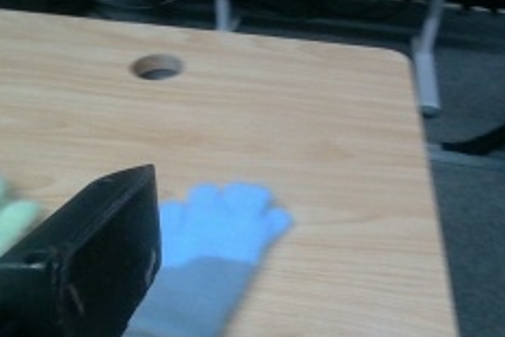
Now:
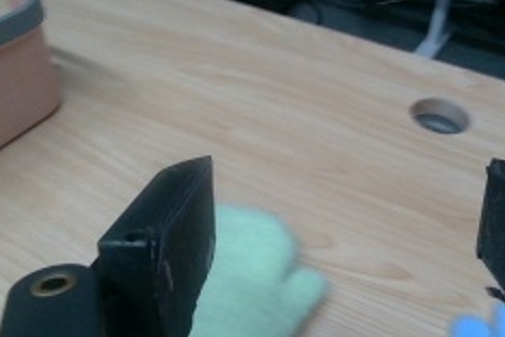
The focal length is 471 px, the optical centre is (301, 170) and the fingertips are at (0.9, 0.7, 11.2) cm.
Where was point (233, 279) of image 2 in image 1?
out of view
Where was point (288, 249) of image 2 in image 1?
out of view
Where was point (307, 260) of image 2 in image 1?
[25, 197]
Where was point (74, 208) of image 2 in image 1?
out of view
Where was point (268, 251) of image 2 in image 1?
out of view
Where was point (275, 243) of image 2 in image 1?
out of view
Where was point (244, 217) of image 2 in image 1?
out of view
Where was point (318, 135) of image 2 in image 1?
[40, 102]
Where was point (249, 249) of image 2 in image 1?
out of view
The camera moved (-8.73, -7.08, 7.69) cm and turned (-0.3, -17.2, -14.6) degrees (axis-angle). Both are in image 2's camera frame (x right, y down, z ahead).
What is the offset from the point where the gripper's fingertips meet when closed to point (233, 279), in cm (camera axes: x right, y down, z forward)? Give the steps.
In image 1: out of view, so can't triangulate
Estimated depth ≈ 24.6 cm
Right of the camera = (x − centre x) × depth ÷ focal length = (233 − 301) × 24.6 ÷ 471 = -3.6 cm
Down from the camera = (y − centre y) × depth ÷ focal length = (279 − 170) × 24.6 ÷ 471 = 5.7 cm
From the fingertips = (right, down, depth) − fingertips = (-3.6, 5.7, 24.6) − (0.9, 0.7, 11.2) = (-4.5, 5.0, 13.4) cm
Would closing now pinch that exact spot? no
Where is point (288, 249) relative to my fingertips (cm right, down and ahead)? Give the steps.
In image 1: out of view, so can't triangulate
Estimated depth ≈ 25.8 cm
Right of the camera = (x − centre x) × depth ÷ focal length = (288 − 301) × 25.8 ÷ 471 = -0.7 cm
Down from the camera = (y − centre y) × depth ÷ focal length = (249 − 170) × 25.8 ÷ 471 = 4.3 cm
From the fingertips = (right, down, depth) − fingertips = (-0.7, 4.3, 25.8) − (0.9, 0.7, 11.2) = (-1.6, 3.6, 14.6) cm
Would closing now pinch that exact spot? no
